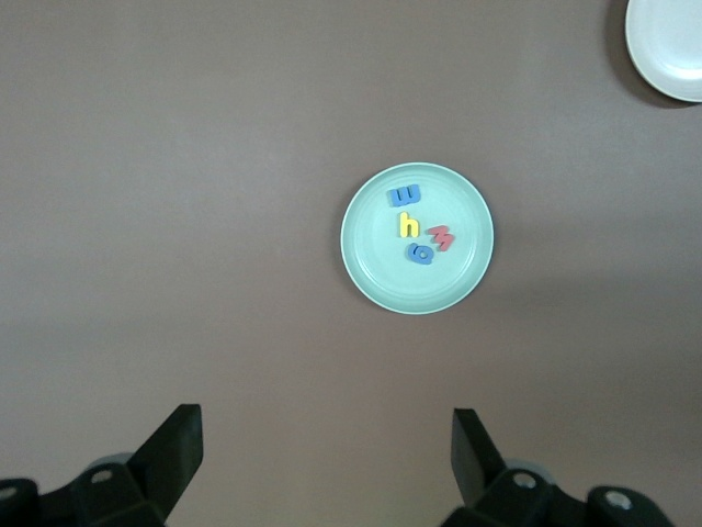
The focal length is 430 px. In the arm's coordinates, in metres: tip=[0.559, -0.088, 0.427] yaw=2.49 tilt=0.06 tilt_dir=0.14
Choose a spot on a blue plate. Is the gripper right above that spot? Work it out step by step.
Blue plate: pixel (420, 271)
Going straight down, the gripper lands at: (360, 273)
Gap right in the picture ≈ 0.081 m
Gap up in the picture ≈ 0.000 m
Picture right, in the arm's axes = (cos(yaw), sin(yaw)) = (cos(2.49), sin(2.49)) = (-0.795, 0.606)
Picture up, in the arm's axes = (-sin(yaw), cos(yaw)) = (-0.606, -0.795)
Move = gap right × picture right + gap up × picture up = 0.081 × (-0.795, 0.606) + 0.000 × (-0.606, -0.795) = (-0.064, 0.049) m
New position = tip + move = (0.559, -0.088) + (-0.064, 0.049) = (0.495, -0.039) m
Length of the move = √((-0.064)² + 0.049²) = 0.081 m
Lined up (within 0.02 m)? 0.081 ≥ 0.02, so no
